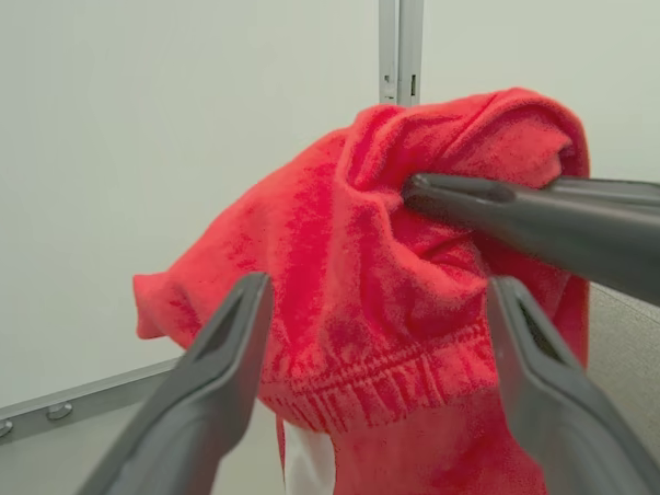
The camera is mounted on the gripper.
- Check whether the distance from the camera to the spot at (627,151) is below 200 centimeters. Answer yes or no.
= Yes.
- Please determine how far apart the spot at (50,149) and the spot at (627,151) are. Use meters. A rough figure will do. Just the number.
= 1.16
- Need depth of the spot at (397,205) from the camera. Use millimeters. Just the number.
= 153
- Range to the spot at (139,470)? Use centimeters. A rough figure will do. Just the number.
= 7
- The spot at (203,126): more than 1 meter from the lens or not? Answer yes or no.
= No.
